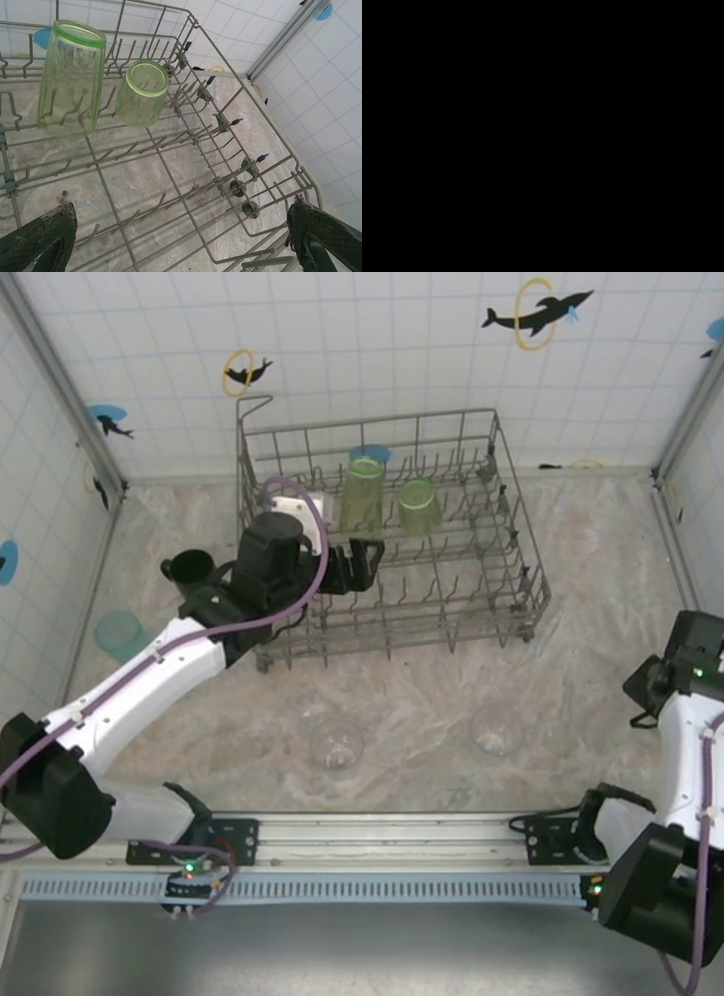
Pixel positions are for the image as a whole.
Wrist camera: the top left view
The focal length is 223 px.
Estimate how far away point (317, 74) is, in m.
0.652
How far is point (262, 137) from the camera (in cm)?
61.5
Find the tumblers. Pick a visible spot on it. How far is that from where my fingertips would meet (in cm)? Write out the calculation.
Where the fingertips would meet: pixel (183, 213), depth ≈ 9.6 cm
Tumblers: pixel (71, 79), depth ≈ 26.9 cm
Ahead = object depth − fingertip depth = 26.9 − 9.6 = 17.3 cm
Right of the fingertips ≈ -13.5 cm
Down from the fingertips ≈ -10.3 cm
Distance = √(ahead² + right² + down²) = √(17.3² + (-13.5)² + (-10.3)²) = 24.2 cm
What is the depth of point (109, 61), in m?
0.525
